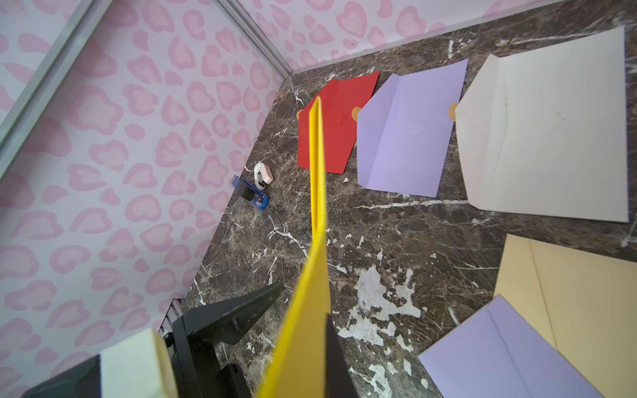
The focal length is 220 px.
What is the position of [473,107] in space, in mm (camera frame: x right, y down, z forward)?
(208, -113, 293)

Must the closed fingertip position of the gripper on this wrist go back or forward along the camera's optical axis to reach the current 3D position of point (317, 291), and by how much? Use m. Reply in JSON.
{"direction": "back", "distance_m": 0.032}

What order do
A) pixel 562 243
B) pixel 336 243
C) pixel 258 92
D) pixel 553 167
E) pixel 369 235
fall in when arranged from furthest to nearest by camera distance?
pixel 258 92 → pixel 336 243 → pixel 369 235 → pixel 553 167 → pixel 562 243

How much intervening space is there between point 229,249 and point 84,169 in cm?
33.3

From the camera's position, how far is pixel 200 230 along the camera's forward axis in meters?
0.654

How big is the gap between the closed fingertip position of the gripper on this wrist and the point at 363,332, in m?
0.251

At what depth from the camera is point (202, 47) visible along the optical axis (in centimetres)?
57.0

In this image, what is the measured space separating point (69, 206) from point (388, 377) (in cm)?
66.0

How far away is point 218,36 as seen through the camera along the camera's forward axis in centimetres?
58.9

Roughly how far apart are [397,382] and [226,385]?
0.049 m

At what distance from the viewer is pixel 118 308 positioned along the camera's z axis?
551mm

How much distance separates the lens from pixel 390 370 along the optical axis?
0.071m

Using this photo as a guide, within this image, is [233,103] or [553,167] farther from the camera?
[233,103]

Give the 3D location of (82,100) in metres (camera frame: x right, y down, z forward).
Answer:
(-0.466, -0.185, 0.443)

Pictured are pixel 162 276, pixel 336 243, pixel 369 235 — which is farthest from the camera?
pixel 162 276

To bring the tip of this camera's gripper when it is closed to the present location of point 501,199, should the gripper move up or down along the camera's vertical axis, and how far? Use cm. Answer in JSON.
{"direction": "up", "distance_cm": 5.1}

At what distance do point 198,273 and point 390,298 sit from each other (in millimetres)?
523

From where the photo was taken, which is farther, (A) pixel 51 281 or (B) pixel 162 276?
(B) pixel 162 276

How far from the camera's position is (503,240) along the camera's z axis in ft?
0.828

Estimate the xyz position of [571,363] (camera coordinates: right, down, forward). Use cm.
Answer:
(22.5, 13.5, 19.6)

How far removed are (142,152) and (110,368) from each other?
566 mm

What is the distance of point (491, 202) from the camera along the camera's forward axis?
0.270m

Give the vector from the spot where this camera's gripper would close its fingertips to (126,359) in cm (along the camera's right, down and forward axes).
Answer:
(-8.6, 1.6, 0.4)

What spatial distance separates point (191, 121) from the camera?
0.585 metres

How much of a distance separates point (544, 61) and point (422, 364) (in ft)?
1.275

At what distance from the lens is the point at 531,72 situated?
29.3 centimetres

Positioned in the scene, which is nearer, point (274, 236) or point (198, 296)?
point (274, 236)
